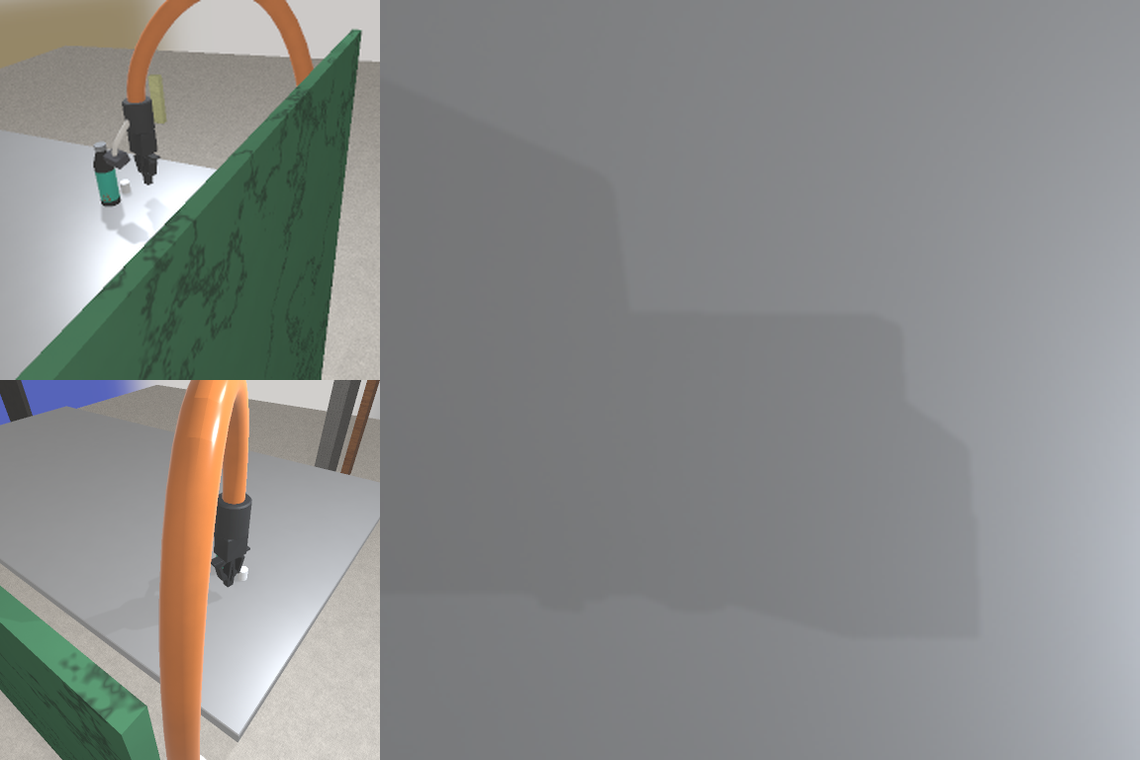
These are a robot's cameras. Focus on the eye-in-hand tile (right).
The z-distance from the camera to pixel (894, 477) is 14.1 centimeters.
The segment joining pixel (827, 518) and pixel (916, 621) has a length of 1.8 centimeters.
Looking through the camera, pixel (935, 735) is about 15.1 centimeters away.
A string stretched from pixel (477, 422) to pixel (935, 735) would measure 7.0 centimeters.
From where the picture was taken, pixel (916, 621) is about 14.6 centimeters away.
